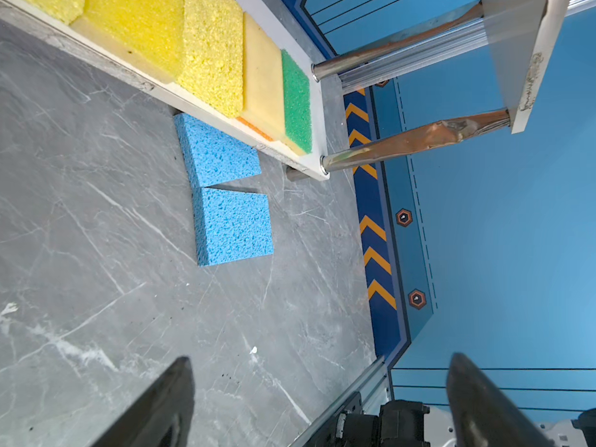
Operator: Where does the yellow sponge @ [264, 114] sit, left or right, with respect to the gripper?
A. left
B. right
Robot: A
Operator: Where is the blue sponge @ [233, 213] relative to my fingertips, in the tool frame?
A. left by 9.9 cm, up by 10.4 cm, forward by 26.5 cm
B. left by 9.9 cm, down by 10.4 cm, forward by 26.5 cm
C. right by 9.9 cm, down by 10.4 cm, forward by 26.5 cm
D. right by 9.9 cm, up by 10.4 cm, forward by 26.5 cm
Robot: B
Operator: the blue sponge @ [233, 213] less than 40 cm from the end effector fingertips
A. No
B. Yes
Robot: B
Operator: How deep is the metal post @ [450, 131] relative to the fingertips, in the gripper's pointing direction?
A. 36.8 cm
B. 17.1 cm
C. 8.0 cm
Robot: A
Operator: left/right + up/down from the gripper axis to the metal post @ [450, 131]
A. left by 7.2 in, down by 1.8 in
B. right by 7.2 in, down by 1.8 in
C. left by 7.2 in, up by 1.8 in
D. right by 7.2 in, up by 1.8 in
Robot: B
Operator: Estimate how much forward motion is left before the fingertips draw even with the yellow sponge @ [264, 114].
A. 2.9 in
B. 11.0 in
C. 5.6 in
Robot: B
